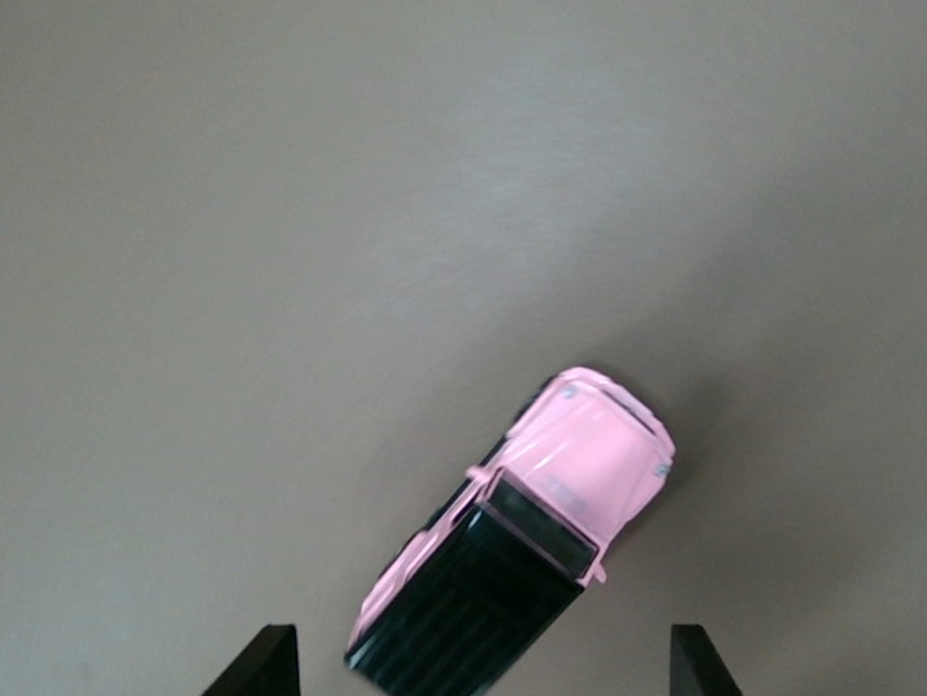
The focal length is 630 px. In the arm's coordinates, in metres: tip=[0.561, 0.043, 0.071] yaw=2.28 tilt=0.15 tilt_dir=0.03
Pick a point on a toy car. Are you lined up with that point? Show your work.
Toy car: pixel (517, 543)
Where the gripper would land: (496, 596)
Error right in the image ~ 0.007 m
Error up in the image ~ 0.017 m
Image right, in the arm's axes = (cos(yaw), sin(yaw)) = (cos(2.28), sin(2.28)) = (-0.651, 0.759)
Image up, in the arm's axes = (-sin(yaw), cos(yaw)) = (-0.759, -0.651)
Move = error right * image right + error up * image up = 0.007 * (-0.651, 0.759) + 0.017 * (-0.759, -0.651) = (-0.017, -0.006) m
Goal = tip + move = (0.561, 0.043) + (-0.017, -0.006) = (0.544, 0.037) m
Length of the move = sqrt((-0.017)**2 + (-0.006)**2) = 0.018 m
Lined up (within 0.02 m)? 0.018 < 0.02, so yes
